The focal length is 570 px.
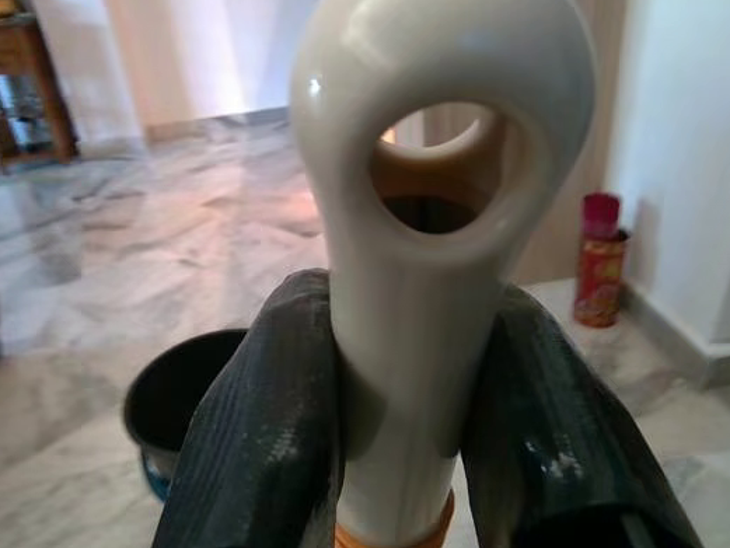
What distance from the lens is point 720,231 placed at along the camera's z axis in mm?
1002

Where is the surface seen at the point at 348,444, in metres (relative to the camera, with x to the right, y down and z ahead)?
(-0.002, 0.024, 0.083)

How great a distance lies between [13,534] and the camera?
3.218 feet

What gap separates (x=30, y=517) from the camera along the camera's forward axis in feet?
3.304

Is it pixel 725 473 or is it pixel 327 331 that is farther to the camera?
pixel 725 473

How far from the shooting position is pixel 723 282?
3.319 ft

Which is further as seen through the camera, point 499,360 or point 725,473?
point 725,473

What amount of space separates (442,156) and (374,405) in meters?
0.033

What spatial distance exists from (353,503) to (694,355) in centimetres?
119.3

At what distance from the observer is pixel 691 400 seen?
42.78 inches

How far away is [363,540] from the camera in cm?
10.1

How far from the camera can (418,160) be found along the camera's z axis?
0.068m

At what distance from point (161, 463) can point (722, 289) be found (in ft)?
3.187

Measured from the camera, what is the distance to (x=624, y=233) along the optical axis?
1.188 metres

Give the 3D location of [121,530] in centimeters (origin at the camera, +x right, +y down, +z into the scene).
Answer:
(-40.7, 42.9, 96.7)

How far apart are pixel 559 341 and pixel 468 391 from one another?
0.045 ft

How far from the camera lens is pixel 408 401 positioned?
0.241 feet

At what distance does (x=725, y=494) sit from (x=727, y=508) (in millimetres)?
24

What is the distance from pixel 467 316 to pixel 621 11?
4.255 feet

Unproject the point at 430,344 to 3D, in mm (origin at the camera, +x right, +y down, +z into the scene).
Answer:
(8, 8, 67)
